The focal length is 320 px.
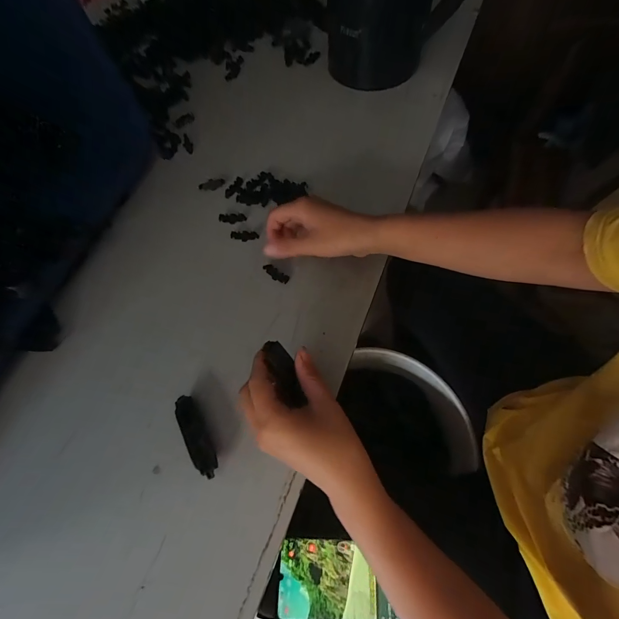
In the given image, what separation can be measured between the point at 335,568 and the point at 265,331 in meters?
0.270

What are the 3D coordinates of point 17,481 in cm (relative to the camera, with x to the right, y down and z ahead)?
(-28.5, 16.8, 30.8)

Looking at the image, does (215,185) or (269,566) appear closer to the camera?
(269,566)

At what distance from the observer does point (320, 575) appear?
334mm

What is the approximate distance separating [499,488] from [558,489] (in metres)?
0.096

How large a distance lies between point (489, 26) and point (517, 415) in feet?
2.589

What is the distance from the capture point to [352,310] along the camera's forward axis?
355 millimetres

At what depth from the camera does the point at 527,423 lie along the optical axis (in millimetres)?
392

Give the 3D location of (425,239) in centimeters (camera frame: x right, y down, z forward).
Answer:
(11.5, -7.0, 31.7)

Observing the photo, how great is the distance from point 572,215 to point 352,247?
0.199 m

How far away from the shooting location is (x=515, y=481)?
0.362 m

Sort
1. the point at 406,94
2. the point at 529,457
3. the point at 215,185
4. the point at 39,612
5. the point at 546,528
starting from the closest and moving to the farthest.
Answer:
the point at 39,612
the point at 546,528
the point at 529,457
the point at 215,185
the point at 406,94

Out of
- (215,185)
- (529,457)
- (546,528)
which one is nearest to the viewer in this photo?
(546,528)

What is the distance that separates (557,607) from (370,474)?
268 mm

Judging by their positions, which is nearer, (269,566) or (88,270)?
(269,566)

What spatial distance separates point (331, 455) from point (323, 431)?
1.8 centimetres

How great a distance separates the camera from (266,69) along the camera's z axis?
57.8cm

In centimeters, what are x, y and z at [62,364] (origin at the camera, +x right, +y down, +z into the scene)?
(-27.7, 6.2, 35.8)

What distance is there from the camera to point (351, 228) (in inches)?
12.67

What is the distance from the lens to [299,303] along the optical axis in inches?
14.41

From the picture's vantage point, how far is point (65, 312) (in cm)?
37.5

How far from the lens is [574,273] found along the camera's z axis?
300 millimetres

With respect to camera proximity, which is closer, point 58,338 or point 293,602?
point 293,602
